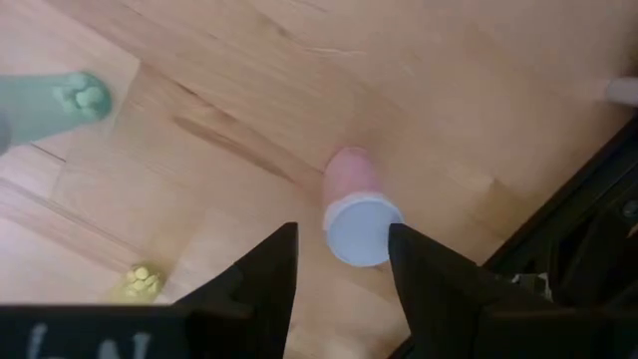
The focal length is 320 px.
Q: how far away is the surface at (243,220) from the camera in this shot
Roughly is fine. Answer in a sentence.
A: From where the picture was taken, the surface at (243,220) is about 18 cm away.
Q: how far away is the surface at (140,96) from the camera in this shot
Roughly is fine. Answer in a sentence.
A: From where the picture was taken, the surface at (140,96) is about 15 cm away.
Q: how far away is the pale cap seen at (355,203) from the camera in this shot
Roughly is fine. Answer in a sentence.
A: From where the picture was taken, the pale cap seen at (355,203) is about 11 cm away.
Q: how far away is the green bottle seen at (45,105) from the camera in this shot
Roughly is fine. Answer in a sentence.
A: From where the picture was taken, the green bottle seen at (45,105) is about 12 cm away.
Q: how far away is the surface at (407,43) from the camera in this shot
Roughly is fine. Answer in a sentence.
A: From where the picture was taken, the surface at (407,43) is about 14 cm away.
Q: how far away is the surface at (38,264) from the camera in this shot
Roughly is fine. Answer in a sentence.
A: From where the picture was taken, the surface at (38,264) is about 19 cm away.
